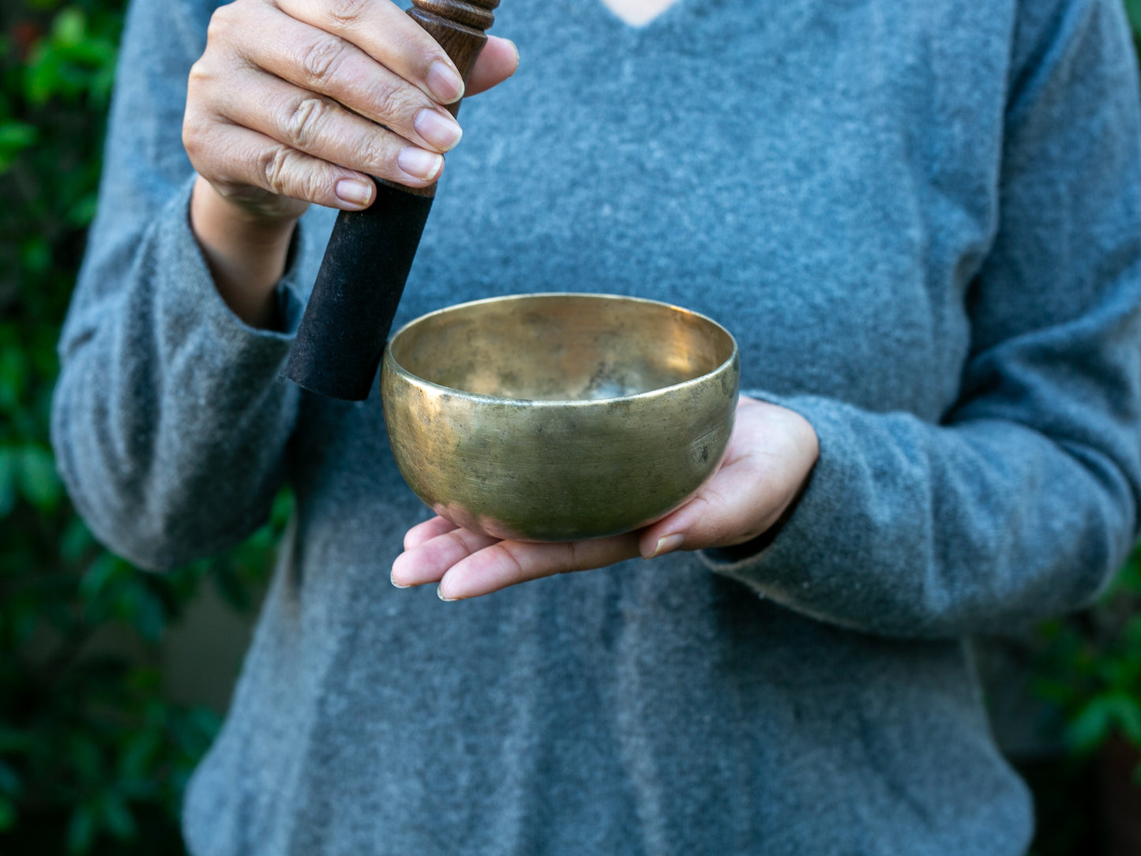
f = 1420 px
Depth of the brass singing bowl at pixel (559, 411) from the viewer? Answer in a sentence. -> It's 47.8 cm away.
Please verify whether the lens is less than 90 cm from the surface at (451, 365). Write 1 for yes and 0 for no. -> 1
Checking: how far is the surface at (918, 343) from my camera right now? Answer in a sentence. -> It's roughly 66.8 cm from the lens.
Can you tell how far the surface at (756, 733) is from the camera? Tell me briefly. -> 65.8 cm.
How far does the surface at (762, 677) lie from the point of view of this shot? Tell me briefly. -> Depth: 66.2 cm.
